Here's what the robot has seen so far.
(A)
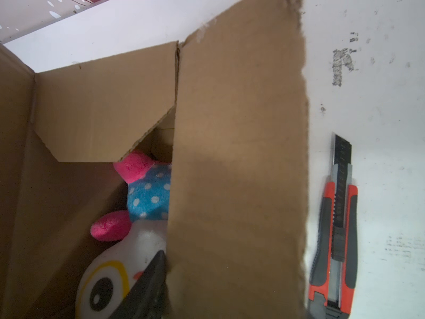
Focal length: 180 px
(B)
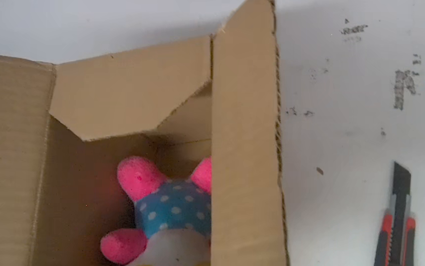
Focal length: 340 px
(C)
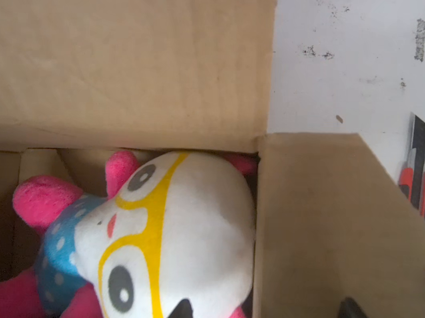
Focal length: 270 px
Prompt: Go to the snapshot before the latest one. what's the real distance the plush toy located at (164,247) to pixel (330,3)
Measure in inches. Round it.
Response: 13 inches.

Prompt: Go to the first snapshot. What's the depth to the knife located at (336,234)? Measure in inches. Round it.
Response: 8 inches.

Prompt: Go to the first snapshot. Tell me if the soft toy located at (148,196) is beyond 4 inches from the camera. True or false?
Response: True.

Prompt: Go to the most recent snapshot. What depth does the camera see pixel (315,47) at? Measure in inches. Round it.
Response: 11 inches.

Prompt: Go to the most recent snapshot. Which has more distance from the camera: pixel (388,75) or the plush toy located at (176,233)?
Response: Pixel (388,75).

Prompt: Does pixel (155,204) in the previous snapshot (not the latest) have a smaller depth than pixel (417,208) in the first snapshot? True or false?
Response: False.

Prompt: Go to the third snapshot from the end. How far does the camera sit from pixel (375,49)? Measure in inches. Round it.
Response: 8 inches.

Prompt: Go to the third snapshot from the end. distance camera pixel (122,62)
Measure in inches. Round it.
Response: 4 inches.

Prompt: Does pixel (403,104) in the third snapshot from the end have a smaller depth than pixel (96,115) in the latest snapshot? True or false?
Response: False.

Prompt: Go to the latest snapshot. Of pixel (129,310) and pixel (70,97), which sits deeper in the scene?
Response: Pixel (129,310).

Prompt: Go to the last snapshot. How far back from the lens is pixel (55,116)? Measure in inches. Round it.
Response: 5 inches.

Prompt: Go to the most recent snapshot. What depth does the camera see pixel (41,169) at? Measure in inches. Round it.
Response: 11 inches.

